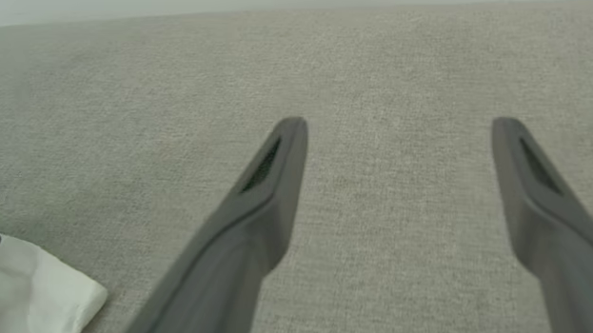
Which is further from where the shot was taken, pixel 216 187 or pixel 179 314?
pixel 216 187

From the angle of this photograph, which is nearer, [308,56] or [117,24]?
[308,56]

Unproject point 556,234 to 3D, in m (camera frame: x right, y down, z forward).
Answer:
(0.042, 0.012, 0.071)

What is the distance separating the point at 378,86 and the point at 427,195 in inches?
4.09

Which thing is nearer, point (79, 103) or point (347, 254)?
point (347, 254)

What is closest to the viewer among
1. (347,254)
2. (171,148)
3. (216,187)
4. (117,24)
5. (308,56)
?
(347,254)

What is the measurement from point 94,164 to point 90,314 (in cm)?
11.4

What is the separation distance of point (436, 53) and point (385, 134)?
96mm

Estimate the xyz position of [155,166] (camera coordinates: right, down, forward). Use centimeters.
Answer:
(-8.4, -0.2, 30.9)

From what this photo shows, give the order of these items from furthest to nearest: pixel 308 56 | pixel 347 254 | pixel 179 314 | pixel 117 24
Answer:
pixel 117 24
pixel 308 56
pixel 347 254
pixel 179 314

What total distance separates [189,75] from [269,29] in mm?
91

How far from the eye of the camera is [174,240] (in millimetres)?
264

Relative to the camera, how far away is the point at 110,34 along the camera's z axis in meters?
0.50

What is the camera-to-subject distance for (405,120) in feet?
0.92

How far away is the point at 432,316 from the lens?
0.20 meters

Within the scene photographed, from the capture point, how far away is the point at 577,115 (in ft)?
0.82

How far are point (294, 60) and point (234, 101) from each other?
2.38 inches

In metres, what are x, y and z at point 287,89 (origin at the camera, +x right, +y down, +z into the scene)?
(-0.006, -0.055, 0.334)

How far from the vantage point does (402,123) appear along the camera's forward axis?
28.0cm

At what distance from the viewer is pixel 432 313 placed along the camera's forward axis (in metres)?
0.20

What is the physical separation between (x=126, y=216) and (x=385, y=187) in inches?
5.71

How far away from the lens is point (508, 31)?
0.34 m

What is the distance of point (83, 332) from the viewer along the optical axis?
0.800 feet
